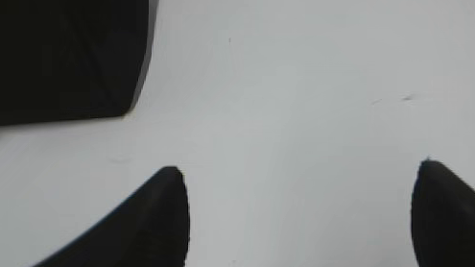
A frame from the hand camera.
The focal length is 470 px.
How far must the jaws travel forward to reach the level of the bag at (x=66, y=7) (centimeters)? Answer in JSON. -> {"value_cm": 22.8}
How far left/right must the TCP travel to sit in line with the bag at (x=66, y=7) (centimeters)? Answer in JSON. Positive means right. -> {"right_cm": -15.7}
